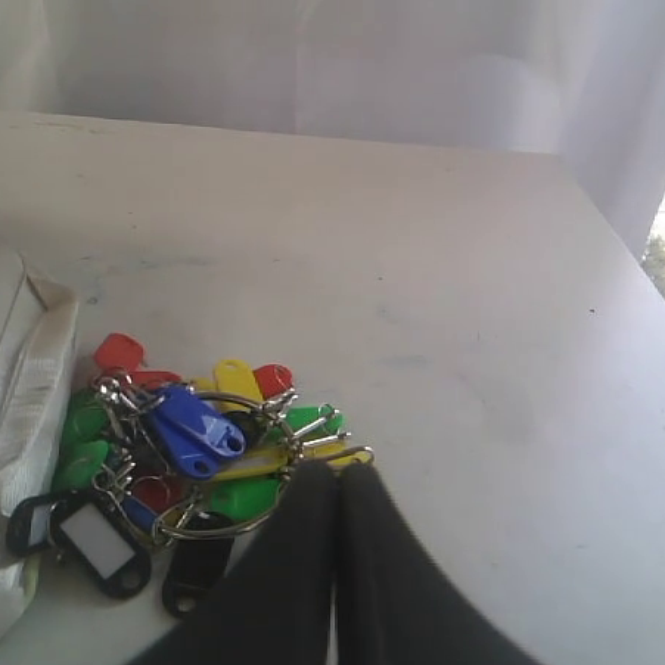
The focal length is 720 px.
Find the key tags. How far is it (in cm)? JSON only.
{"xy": [185, 443], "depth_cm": 33.4}
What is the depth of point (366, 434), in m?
0.38
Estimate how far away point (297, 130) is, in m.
0.77
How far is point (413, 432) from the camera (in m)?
0.38
